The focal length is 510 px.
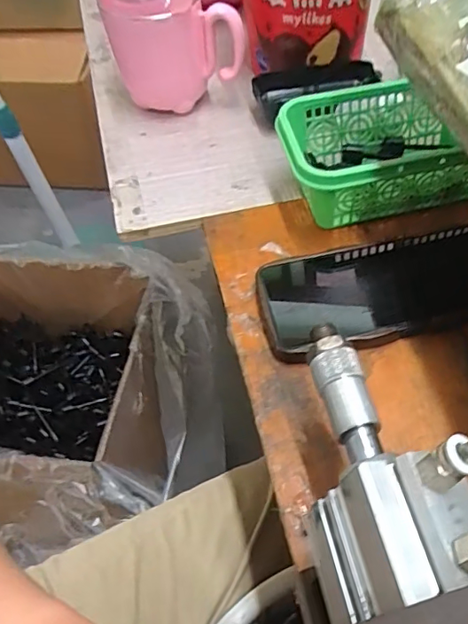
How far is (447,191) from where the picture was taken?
0.382 metres

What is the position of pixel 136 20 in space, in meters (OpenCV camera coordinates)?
(-0.066, -0.211, 0.445)

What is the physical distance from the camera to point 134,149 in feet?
1.598

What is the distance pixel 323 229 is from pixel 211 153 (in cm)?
13.1

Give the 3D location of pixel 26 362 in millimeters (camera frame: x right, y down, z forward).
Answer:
(-310, 91, 845)

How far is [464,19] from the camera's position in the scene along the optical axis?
269 mm

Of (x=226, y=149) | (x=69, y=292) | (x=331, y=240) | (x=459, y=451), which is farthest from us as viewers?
(x=69, y=292)

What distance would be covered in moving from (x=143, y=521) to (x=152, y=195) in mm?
273

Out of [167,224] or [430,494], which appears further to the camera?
[167,224]

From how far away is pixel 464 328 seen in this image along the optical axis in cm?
31.4

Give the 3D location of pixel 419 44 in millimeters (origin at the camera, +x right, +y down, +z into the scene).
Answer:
(100, -135, 280)

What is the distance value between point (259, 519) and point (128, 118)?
377 mm

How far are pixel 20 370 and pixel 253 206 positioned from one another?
561mm

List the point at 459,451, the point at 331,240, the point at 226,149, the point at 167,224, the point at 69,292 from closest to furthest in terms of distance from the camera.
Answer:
the point at 459,451 < the point at 331,240 < the point at 167,224 < the point at 226,149 < the point at 69,292

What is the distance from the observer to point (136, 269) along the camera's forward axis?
0.763 meters

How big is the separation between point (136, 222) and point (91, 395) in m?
0.459

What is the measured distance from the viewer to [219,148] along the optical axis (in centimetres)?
47.1

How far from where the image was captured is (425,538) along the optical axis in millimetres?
160

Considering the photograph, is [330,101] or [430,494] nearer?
[430,494]

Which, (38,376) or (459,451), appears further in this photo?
(38,376)

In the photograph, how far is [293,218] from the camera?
0.406 metres

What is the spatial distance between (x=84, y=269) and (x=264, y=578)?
520mm

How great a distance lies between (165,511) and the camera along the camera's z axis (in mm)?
440
